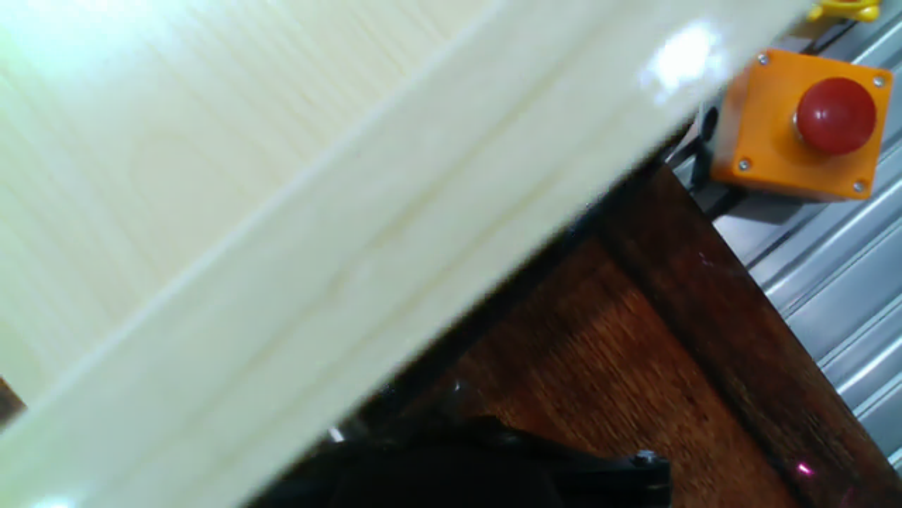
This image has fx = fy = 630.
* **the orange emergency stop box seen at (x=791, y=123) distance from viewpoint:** 347 millimetres
